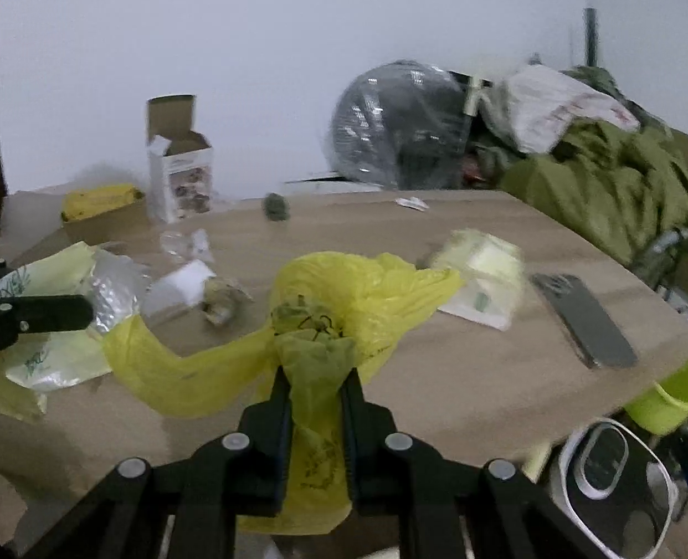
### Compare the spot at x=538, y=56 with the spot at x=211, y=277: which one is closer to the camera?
The spot at x=211, y=277.

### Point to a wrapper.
x=49, y=353

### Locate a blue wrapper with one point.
Not found.

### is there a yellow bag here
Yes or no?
Yes.

